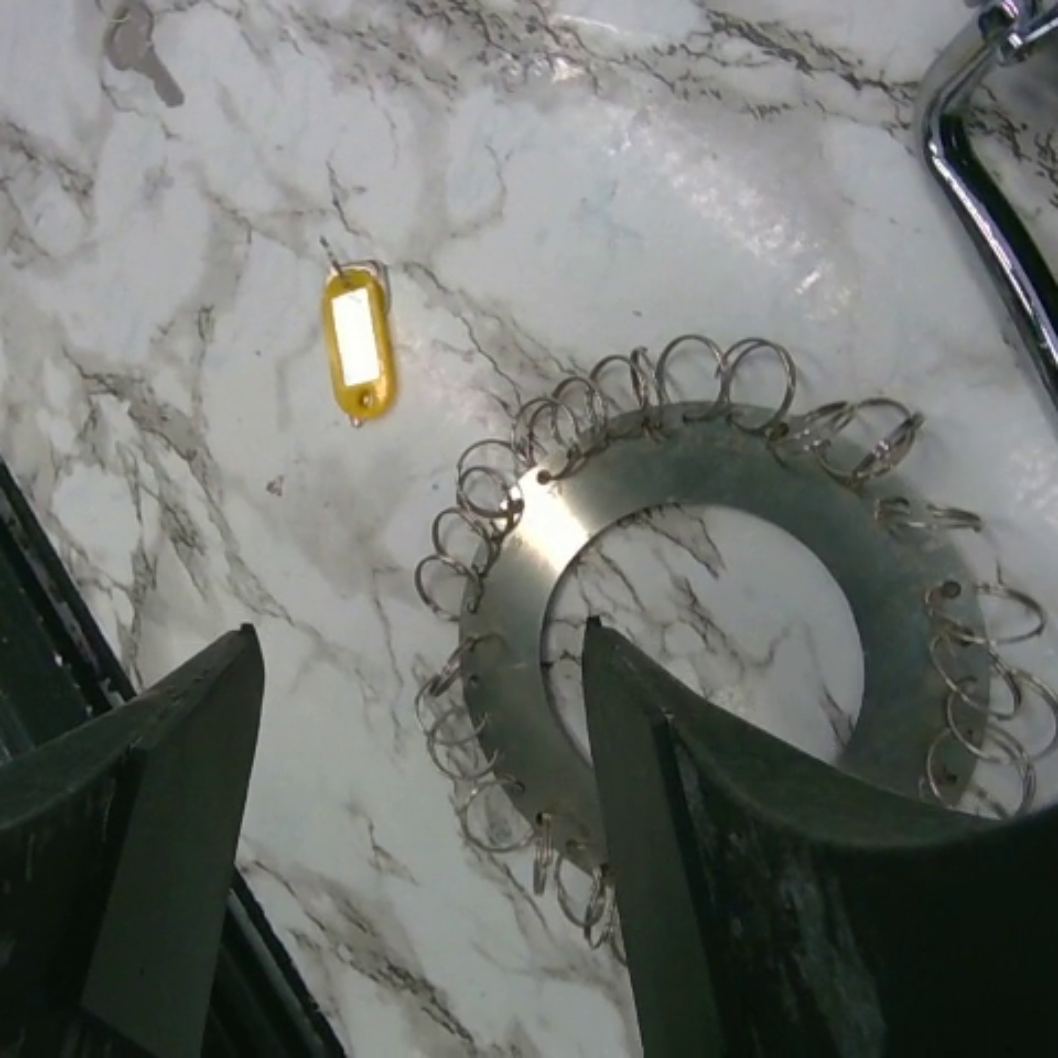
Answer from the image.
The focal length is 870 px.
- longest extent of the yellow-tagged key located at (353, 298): 5.1 cm.
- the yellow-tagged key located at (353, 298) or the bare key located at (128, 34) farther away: The bare key.
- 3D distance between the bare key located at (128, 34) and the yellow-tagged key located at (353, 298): 15.9 cm.
